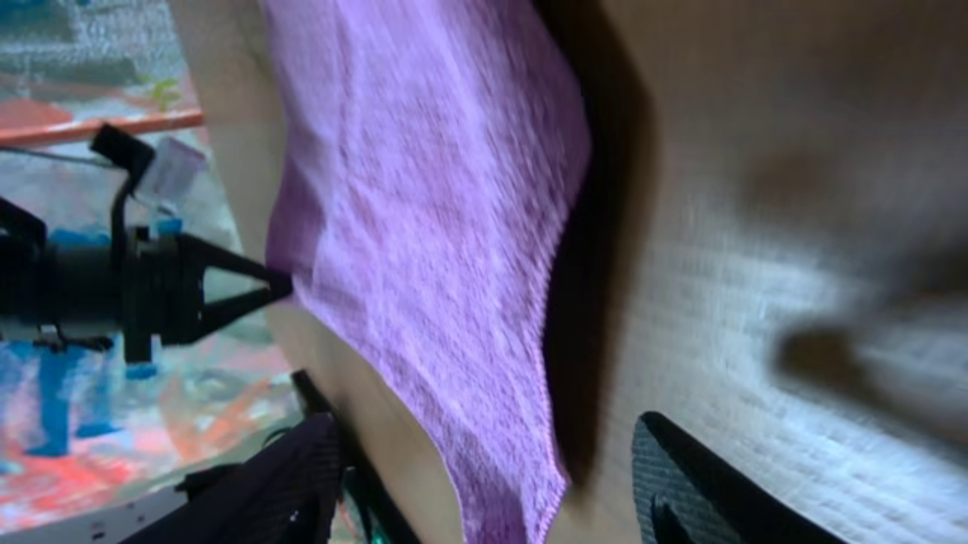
What vertical jog, in the end effector's frame, puts the fingertips in line with the cloth seen at (439, 148)?
[a] down by 0.038 m
[b] up by 0.038 m
b
Along the approach vector, what's the offset from the TCP to the cloth seen at (439, 148)?
[a] 0.106 m
[b] 0.166 m
[c] 0.261 m
[d] 0.067 m
a
